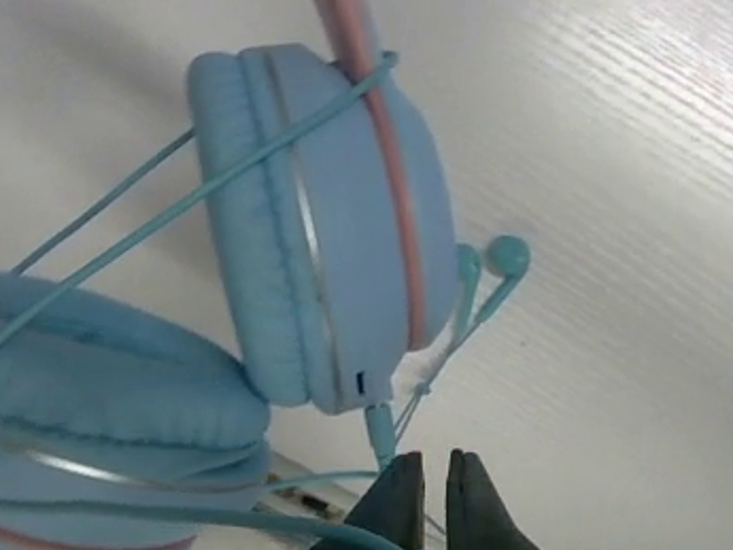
Prompt: What distance separates pixel (54, 94) from the camera?
Response: Approx. 35.9 centimetres.

Prompt: nearer the camera? pixel (103, 357) or pixel (610, 313)
Response: Pixel (103, 357).

Prompt: depth from camera for pixel (589, 357)
Response: Approx. 35.0 centimetres.

